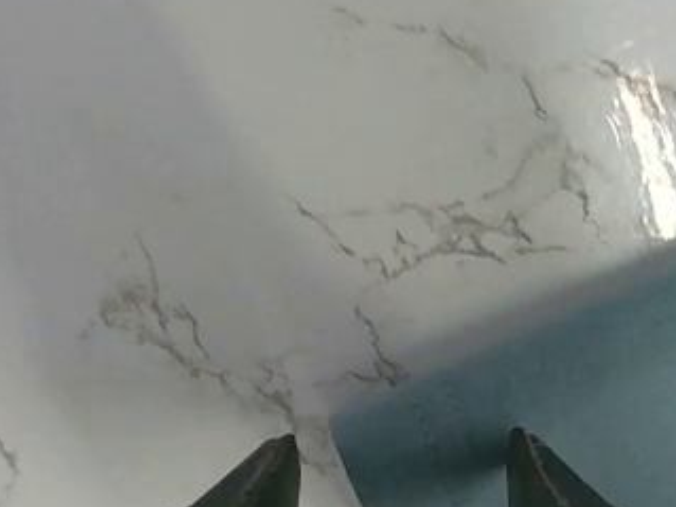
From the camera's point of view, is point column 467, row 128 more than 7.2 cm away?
Yes
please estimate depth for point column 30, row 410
15.8 cm
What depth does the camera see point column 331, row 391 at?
16.2 cm
